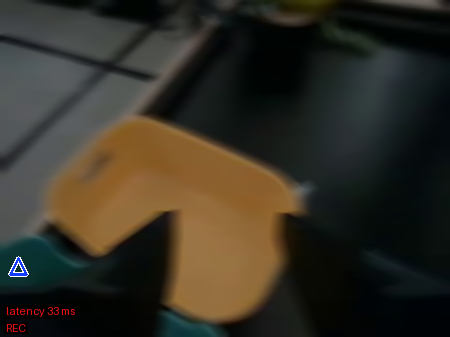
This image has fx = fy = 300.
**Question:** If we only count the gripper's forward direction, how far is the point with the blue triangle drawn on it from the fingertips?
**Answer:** 6.1 centimeters

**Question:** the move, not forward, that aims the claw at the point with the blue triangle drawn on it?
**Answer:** left by 12.4 centimeters; down by 6.6 centimeters

